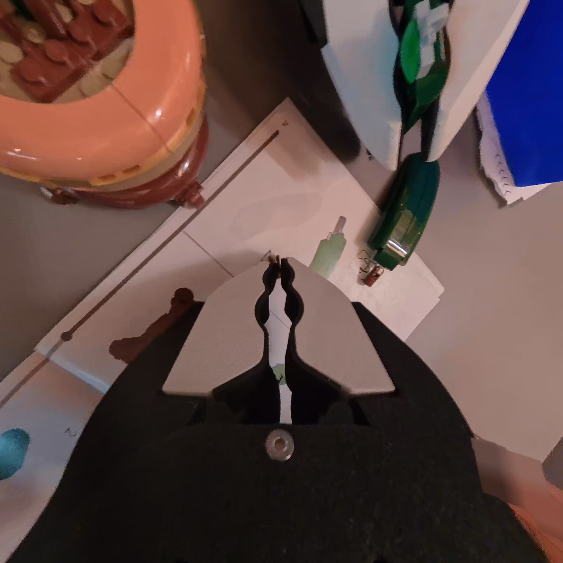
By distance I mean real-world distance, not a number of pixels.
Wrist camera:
**Question:** What's the as-the-crow-flies distance from the point at (434, 310) to the point at (33, 254)? Round it.
**Answer:** 26cm.

**Question:** depth from camera for the point at (360, 342)
Round it.
**Answer:** 8cm.

**Question:** Work out how far the point at (325, 226) is from the camera's viewpoint. Round it.
**Answer:** 16cm.

**Question:** i need the depth for the point at (394, 190)
Round it.
**Answer:** 16cm.

**Question:** depth of the point at (267, 401)
Round it.
**Answer:** 15cm.

**Question:** How far off is the point at (434, 310) from whoever took this picture? Round it.
**Answer:** 19cm.

**Question:** From this vantage point, how far off is the point at (33, 254)? Round it.
**Answer:** 12cm.

**Question:** Is the gap between the camera and the point at (69, 418) smaller than 21cm? Yes or no?
**Answer:** Yes.

